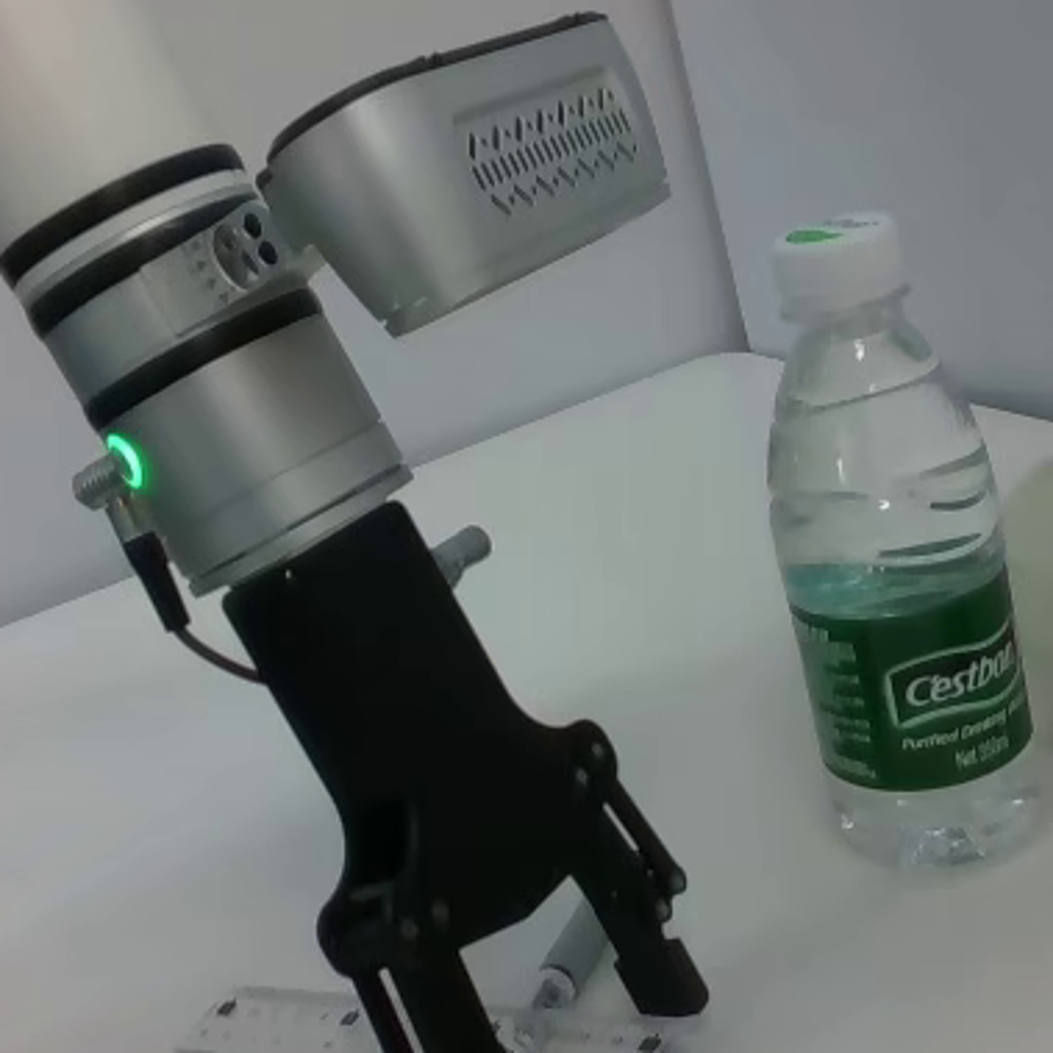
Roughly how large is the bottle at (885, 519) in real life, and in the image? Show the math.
Physical span: about 17.9 cm
Edge pixels: (827, 223), (955, 866)
Span in pixels = sqrt((955 - 827)^2 + (866 - 223)^2) = 656 px
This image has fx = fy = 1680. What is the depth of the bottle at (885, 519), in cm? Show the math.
Distance = focal length * physical span / span in pixels = 1680 * 17.9 / 656 = 45.8 cm
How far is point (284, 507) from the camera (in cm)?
34.4
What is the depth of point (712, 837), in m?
0.515
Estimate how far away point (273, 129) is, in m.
0.872
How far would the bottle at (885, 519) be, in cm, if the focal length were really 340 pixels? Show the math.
Distance = focal length * physical span / span in pixels = 340 * 17.9 / 656 = 9.3 cm
